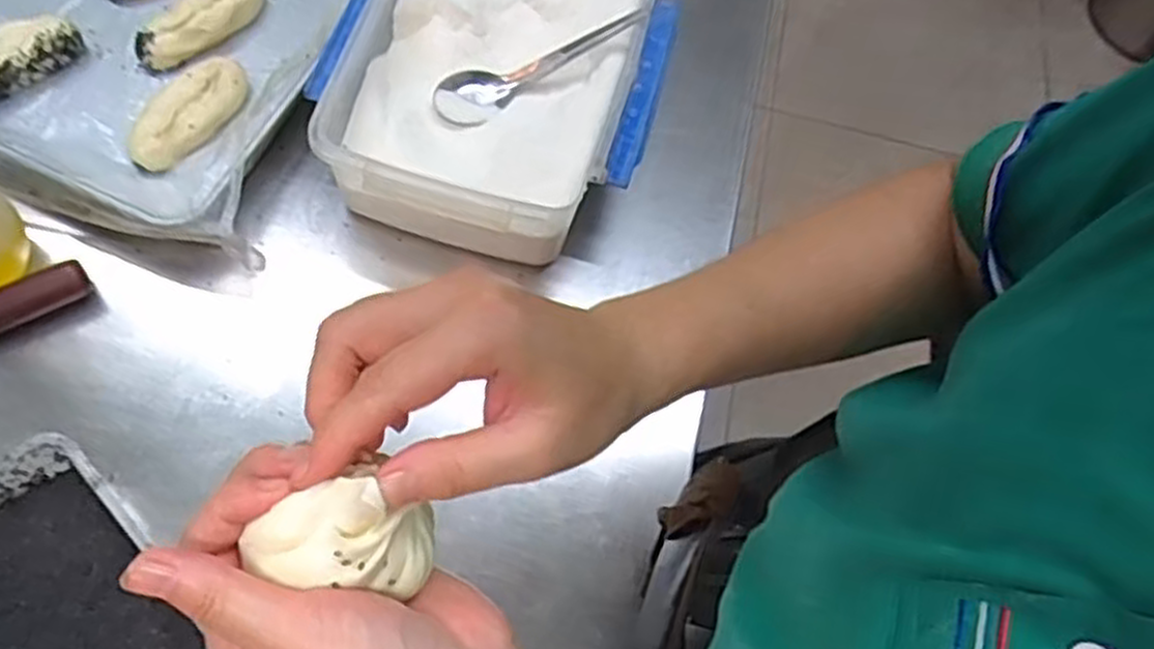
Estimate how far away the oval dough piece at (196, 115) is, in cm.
66.2
